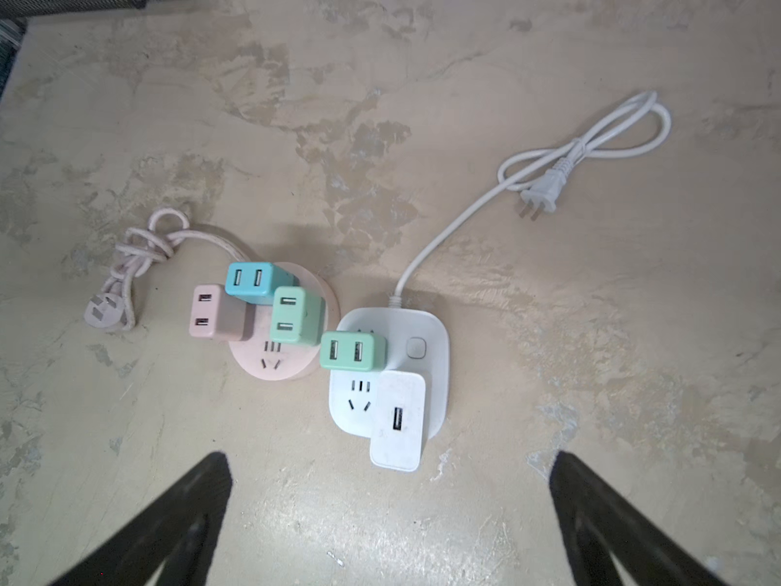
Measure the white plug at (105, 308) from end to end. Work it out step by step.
Actual size ≈ 3.7 cm
Edges: (105, 292), (105, 330)
Apparent size = 330 − 292 = 38 px
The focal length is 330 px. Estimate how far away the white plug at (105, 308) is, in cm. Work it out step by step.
Distance from the camera = focal length × actual size ÷ apparent size = 330 × 3.7 ÷ 38 = 32.1 cm
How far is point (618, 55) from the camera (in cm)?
31.1
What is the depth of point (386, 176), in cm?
33.6
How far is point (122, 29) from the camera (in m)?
0.467
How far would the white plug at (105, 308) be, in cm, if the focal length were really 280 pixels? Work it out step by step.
Distance from the camera = focal length × actual size ÷ apparent size = 280 × 3.7 ÷ 38 = 27.3 cm
